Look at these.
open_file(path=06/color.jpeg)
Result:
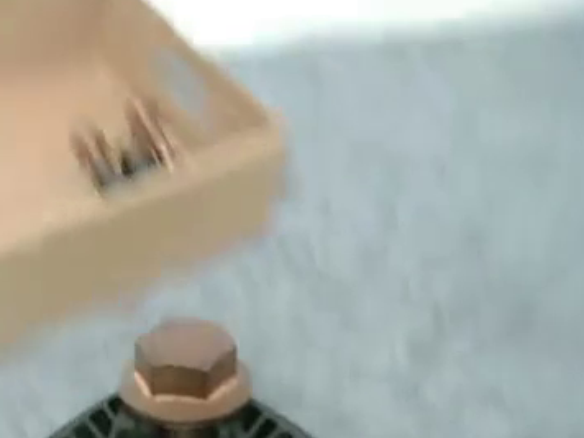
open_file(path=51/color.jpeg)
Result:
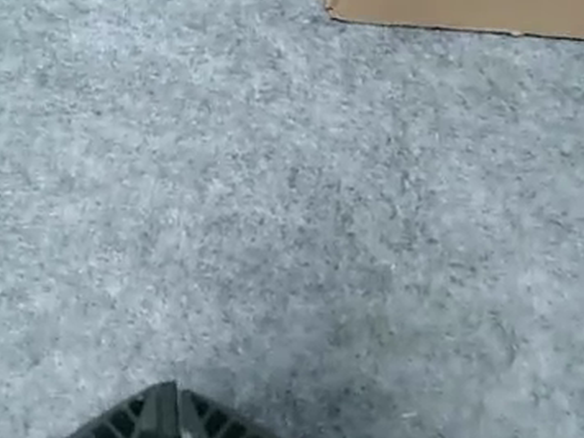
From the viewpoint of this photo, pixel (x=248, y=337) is seven inches away.
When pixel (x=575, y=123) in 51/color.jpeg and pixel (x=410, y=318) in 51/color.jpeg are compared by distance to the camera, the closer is pixel (x=410, y=318) in 51/color.jpeg.
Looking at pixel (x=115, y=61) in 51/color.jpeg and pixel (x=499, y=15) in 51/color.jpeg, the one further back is pixel (x=499, y=15) in 51/color.jpeg.
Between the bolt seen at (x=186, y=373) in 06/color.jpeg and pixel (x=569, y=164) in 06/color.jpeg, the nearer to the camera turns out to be the bolt seen at (x=186, y=373) in 06/color.jpeg.
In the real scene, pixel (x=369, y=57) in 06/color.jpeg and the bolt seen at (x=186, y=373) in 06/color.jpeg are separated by nineteen inches, point to point.
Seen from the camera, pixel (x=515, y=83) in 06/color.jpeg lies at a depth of twenty-three inches.
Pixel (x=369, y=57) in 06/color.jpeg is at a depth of twenty-two inches.
